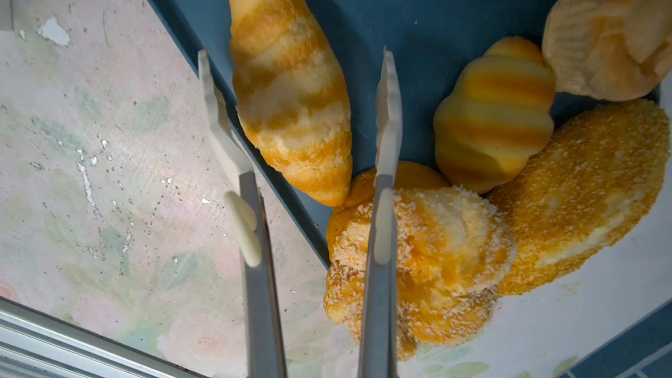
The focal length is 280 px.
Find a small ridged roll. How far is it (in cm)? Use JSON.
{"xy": [290, 88], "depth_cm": 15.0}
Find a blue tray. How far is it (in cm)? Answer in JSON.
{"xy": [431, 11], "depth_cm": 17.4}
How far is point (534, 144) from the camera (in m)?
0.17
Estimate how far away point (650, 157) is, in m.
0.17
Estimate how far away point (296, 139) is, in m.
0.16
